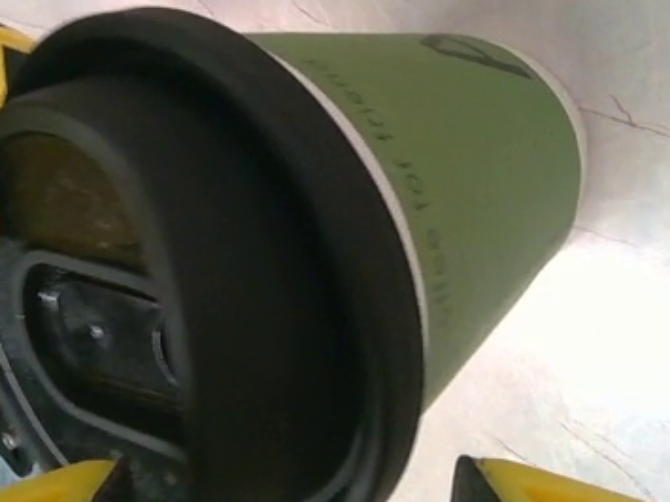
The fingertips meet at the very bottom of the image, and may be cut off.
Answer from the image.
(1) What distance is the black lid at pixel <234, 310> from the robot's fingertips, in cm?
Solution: 2.7 centimetres
